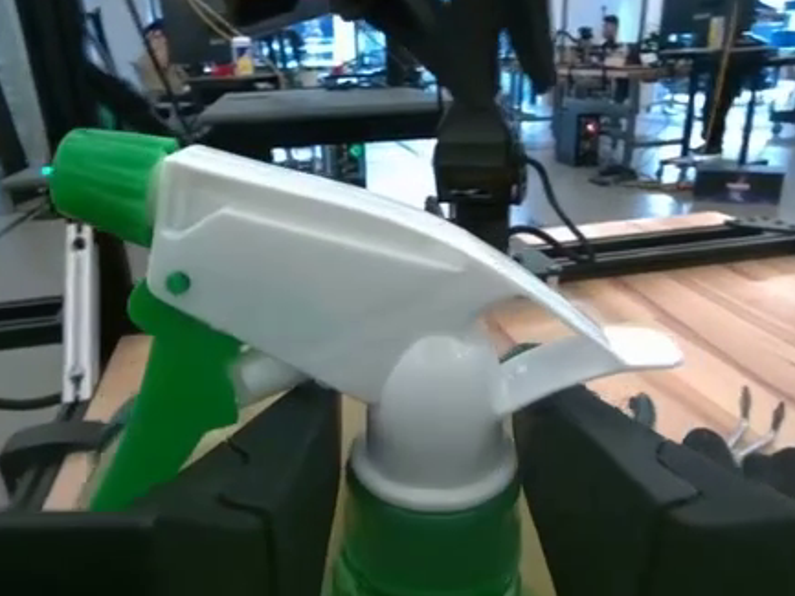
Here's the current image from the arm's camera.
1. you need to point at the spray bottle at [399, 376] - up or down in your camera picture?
up
